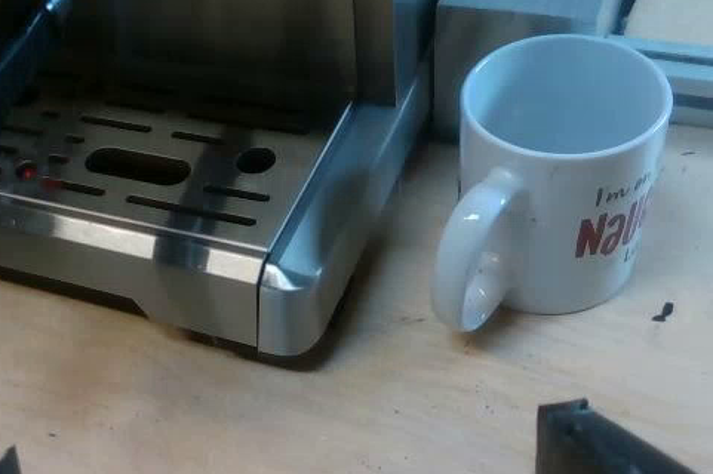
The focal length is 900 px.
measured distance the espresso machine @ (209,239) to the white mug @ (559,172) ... 14.7 centimeters
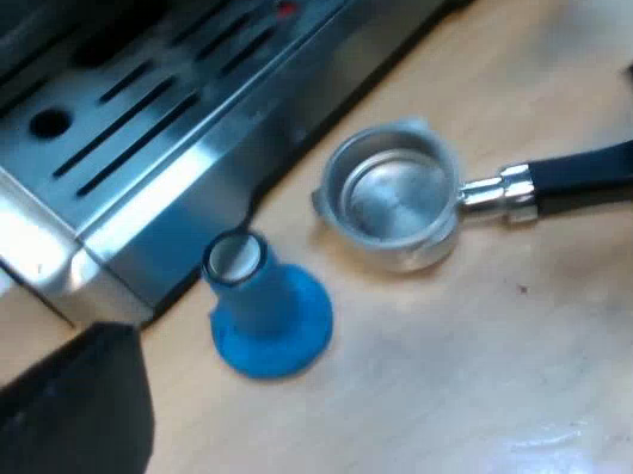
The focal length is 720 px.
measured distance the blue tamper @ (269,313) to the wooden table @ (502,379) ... 9.9 centimeters
